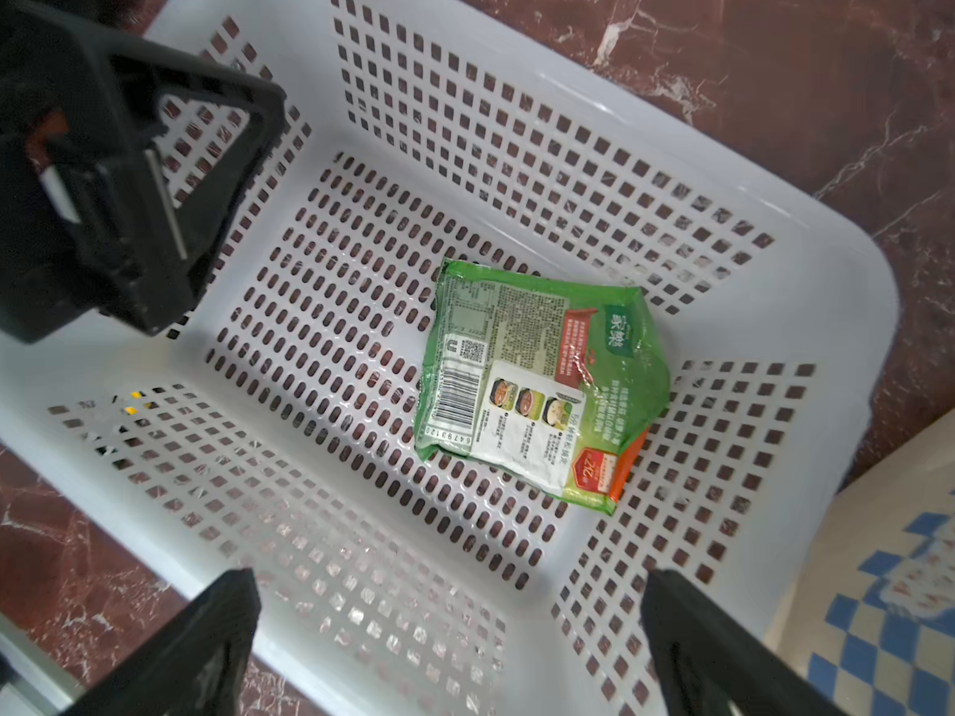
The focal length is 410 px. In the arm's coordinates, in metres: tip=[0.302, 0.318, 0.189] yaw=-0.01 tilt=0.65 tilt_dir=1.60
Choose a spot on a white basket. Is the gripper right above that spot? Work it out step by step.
White basket: at (450, 595)
Going straight down, the gripper lands at: (456, 493)
Gap right in the image ≈ -0.002 m
Gap up in the image ≈ -0.050 m
Image right, in the arm's axes = (cos(yaw), sin(yaw)) = (cos(-0.01), sin(-0.01)) = (1.000, -0.010)
Image up, in the arm's axes = (-sin(yaw), cos(yaw)) = (0.010, 1.000)
Move = gap right · image right + gap up · image up = -0.002 · (1.000, -0.010) + (-0.050) · (0.010, 1.000) = (-0.003, -0.050) m
Goal = tip + move = (0.302, 0.318) + (-0.003, -0.050) = (0.299, 0.268) m
Length of the move = √((-0.003)² + (-0.050)²) = 0.050 m
Lined up (within 0.02 m)? 0.050 ≥ 0.02, so no
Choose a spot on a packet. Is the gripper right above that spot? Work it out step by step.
Packet: at (544, 381)
Going straight down, the gripper lands at: (456, 493)
Gap right in the image ≈ 0.055 m
Gap up in the image ≈ 0.067 m
Image right, in the arm's axes = (cos(yaw), sin(yaw)) = (cos(-0.01), sin(-0.01)) = (1.000, -0.010)
Image up, in the arm's axes = (-sin(yaw), cos(yaw)) = (0.010, 1.000)
Move = gap right · image right + gap up · image up = 0.055 · (1.000, -0.010) + 0.067 · (0.010, 1.000) = (0.056, 0.066) m
Goal = tip + move = (0.302, 0.318) + (0.056, 0.066) = (0.358, 0.384) m
Length of the move = √(0.056² + 0.066²) = 0.087 m
Lined up (within 0.02 m)? 0.087 ≥ 0.02, so no
